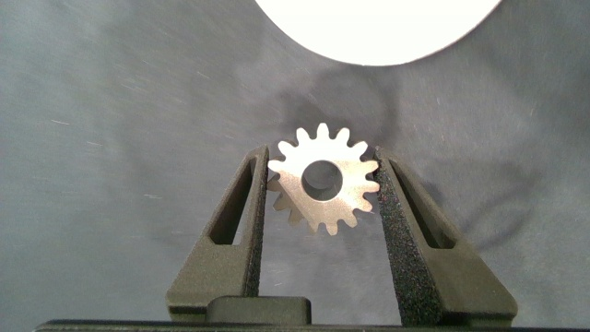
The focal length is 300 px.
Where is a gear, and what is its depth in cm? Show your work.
Position in the image: (326, 210)
Endpoints: (312, 229), (331, 139)
Size in the image = sqrt((331 - 312)**2 + (229 - 139)**2) = 92 px
True size ~ 3.5 cm
Depth = focal length * true size / size in the image = 300 * 3.5 / 92 = 11.4 cm
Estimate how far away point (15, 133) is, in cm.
17.3
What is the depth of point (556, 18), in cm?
14.7
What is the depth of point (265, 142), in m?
0.166
